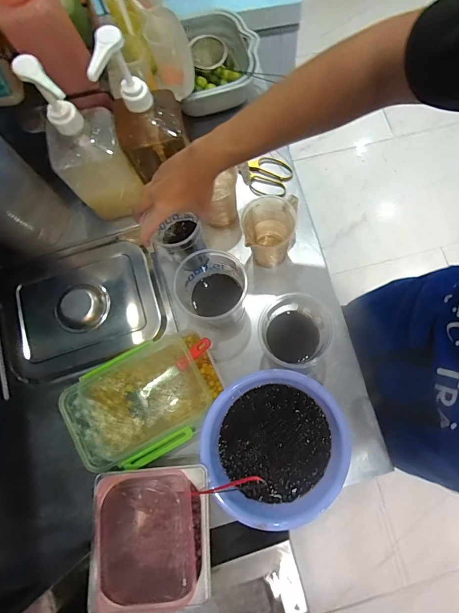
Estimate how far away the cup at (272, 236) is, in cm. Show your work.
Edge pixels: (268, 195), (268, 268)
True span ~ 13.5 cm
Span in the image = 268 - 195 = 73 px
Focal length ~ 340 px
Depth = focal length * true span / span in the image = 340 * 13.5 / 73 = 62.9 cm
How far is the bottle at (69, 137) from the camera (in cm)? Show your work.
Edge pixels: (31, 54), (106, 220)
True span ~ 30.0 cm
Span in the image = sqrt((106 - 31)**2 + (220 - 54)**2) = 182 px
Depth = focal length * true span / span in the image = 340 * 30.0 / 182 = 56.0 cm
